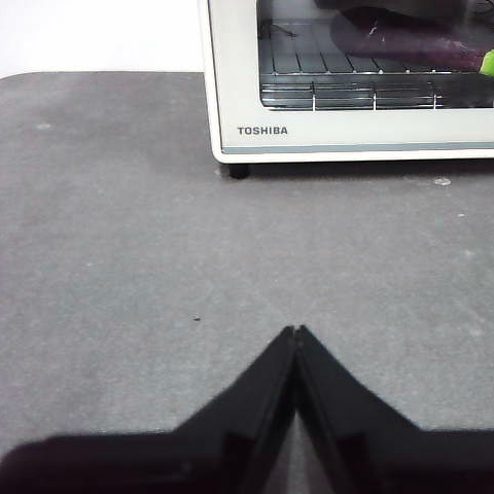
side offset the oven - right by 0.5 inches
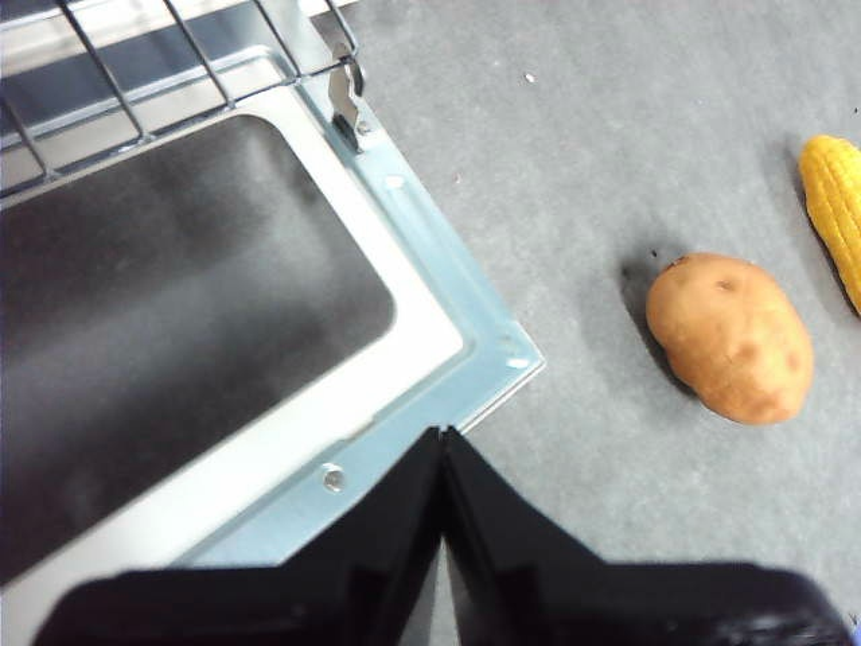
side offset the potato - right by 5.3 inches
